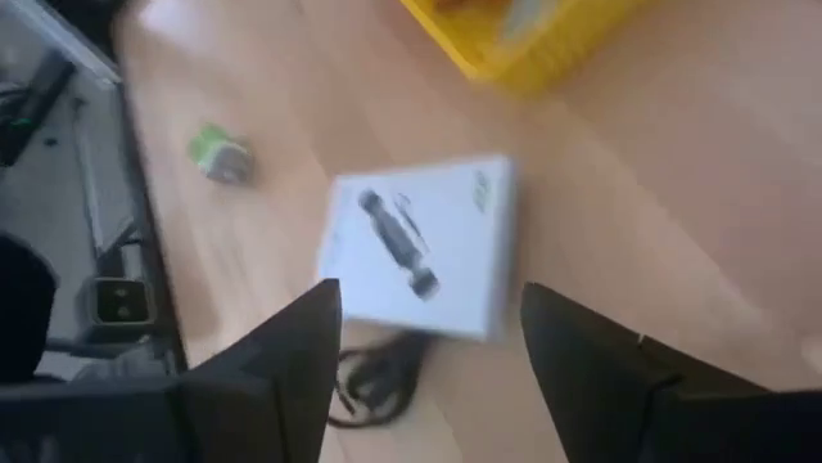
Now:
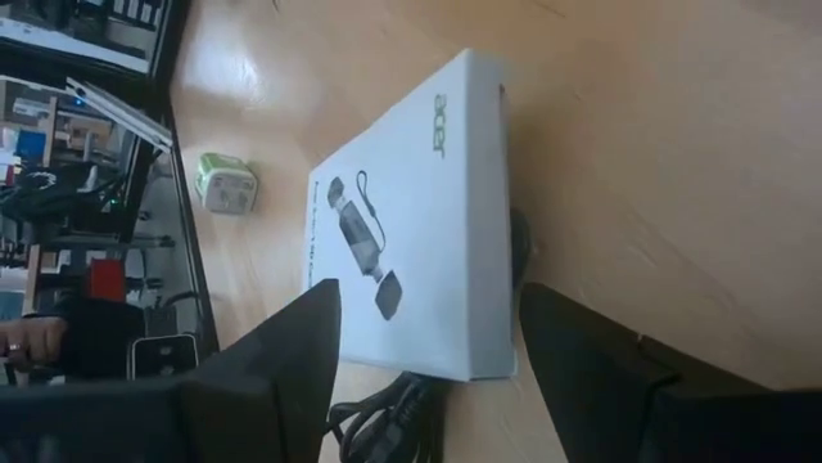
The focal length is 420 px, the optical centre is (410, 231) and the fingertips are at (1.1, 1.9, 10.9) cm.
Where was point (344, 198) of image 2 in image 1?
[380, 207]
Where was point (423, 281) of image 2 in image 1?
[459, 281]
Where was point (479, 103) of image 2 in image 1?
[509, 190]
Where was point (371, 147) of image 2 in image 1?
[416, 182]
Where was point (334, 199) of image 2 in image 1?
[368, 206]
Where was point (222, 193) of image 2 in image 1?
[224, 166]
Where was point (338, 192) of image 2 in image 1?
[372, 201]
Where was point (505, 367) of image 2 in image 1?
[502, 337]
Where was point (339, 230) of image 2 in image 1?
[371, 229]
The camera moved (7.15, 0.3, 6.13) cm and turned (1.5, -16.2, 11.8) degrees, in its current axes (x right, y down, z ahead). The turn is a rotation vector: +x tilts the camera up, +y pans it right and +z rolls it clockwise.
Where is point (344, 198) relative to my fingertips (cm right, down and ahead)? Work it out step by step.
In image 1: (380, 207)
Lens distortion: small
Corrected for the turn = (380, 207) rotated by (-1.5, 16.2, -11.8) degrees = (496, 212)
Shift in x = 496 − 344 = 152 px
Pixels from centre = 496 − 410 = 86 px
Depth = (focal length × move right − pixels from centre × move ahead) / shift = (420 × 7.15 − 86 × 6.13) / 152 = (3003 − 527.18) / 152 = 2475.82 / 152 = 16.3 cm
Right of the camera = (x − centre x) × depth / focal length = (344 − 410) × 16.3 / 420 = -2.6 cm
Down from the camera = (y − centre y) × depth / focal length = (198 − 231) × 16.3 / 420 = -1.3 cm
Offset = (right, down, depth) − fingertips = (-2.6, -1.3, 16.3) − (1.1, 1.9, 10.9) = (-3.7, -3.2, 5.4) cm
Between the fingers? no
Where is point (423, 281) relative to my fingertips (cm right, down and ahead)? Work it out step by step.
In image 1: (459, 281)
Lens distortion: small
Corrected for the turn = (459, 281) rotated by (-1.5, 16.2, -11.8) degrees = (598, 272)
Shift in x = 598 − 423 = 175 px
Pixels from centre = 598 − 410 = 188 px
Depth = (focal length × move right − pixels from centre × move ahead) / shift = (420 × 7.15 − 188 × 6.13) / 175 = (3003 − 1152.44) / 175 = 1850.56 / 175 = 10.6 cm
Right of the camera = (x − centre x) × depth / focal length = (423 − 410) × 10.6 / 420 = 0.3 cm
Down from the camera = (y − centre y) × depth / focal length = (281 − 231) × 10.6 / 420 = 1.3 cm
Offset = (right, down, depth) − fingertips = (0.3, 1.3, 10.6) − (1.1, 1.9, 10.9) = (-0.8, -0.6, -0.3) cm
Between the fingers? yes
